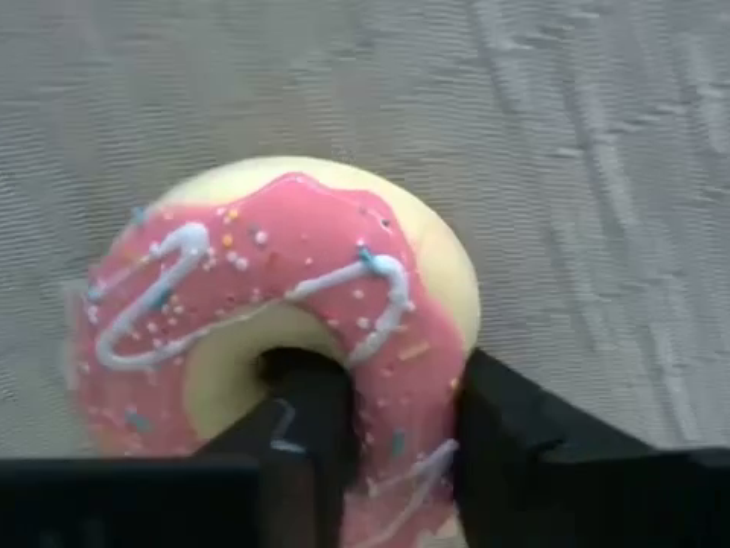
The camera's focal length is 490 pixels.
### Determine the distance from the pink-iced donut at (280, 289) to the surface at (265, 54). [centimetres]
5.4 cm

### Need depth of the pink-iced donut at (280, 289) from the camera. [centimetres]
7.6 cm

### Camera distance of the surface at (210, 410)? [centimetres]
8.5 cm

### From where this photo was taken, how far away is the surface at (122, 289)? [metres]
0.081 m

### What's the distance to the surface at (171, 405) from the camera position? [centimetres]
8.4 cm

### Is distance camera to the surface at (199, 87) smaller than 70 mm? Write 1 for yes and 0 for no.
0

